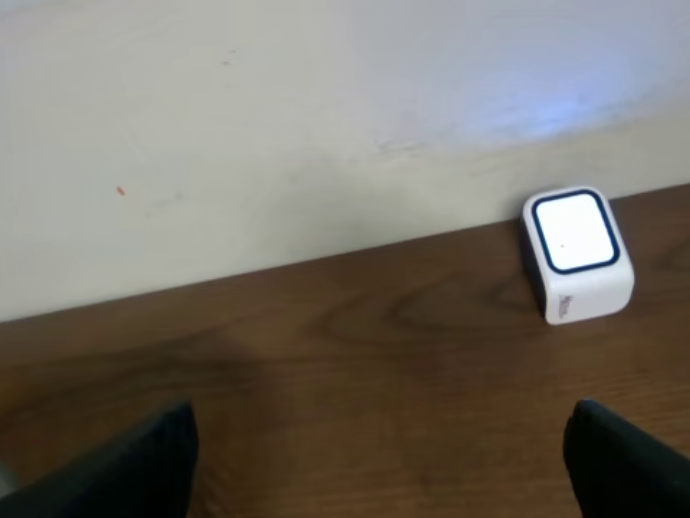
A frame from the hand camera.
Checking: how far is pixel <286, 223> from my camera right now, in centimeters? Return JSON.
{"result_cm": 56.1}
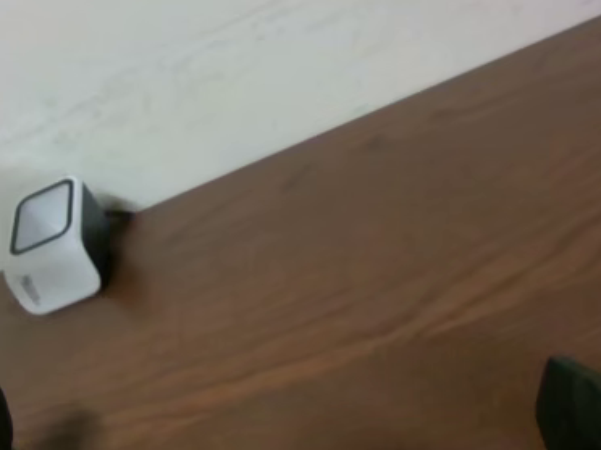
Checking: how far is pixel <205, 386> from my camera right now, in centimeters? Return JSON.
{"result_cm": 34.5}
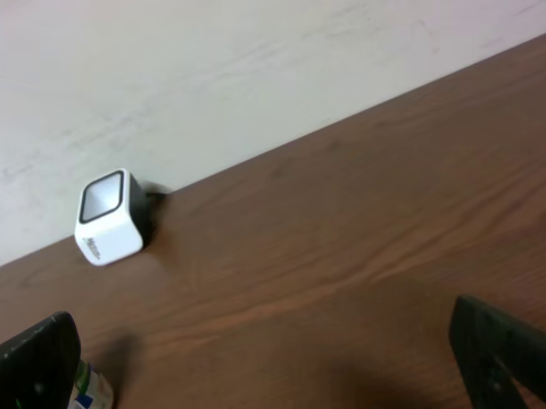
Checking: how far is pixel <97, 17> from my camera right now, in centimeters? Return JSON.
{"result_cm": 48.6}
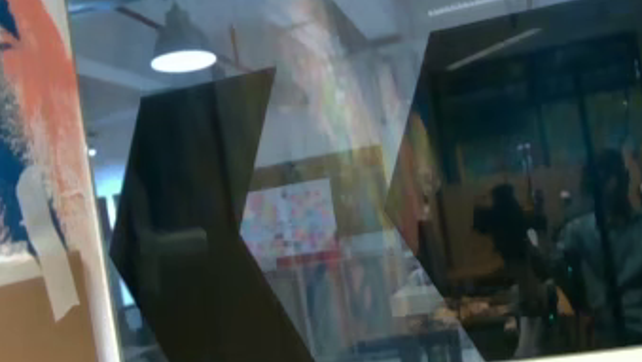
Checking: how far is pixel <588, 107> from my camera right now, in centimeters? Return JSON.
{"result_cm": 73.7}
